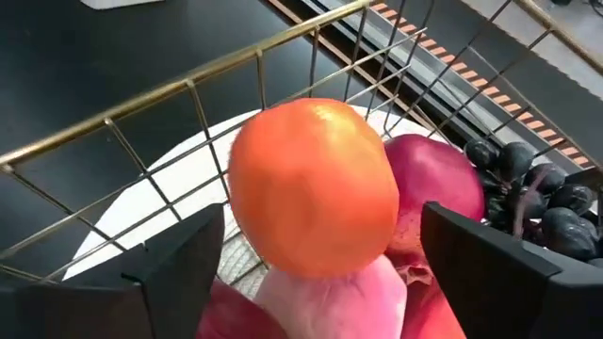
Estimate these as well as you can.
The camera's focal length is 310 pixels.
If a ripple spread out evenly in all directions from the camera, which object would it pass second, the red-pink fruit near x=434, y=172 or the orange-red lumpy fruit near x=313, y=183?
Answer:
The red-pink fruit
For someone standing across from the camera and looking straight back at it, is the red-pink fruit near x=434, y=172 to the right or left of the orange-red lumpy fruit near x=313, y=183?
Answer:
Left
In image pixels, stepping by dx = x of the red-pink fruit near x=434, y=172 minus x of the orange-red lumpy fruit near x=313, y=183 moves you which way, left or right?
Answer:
Right
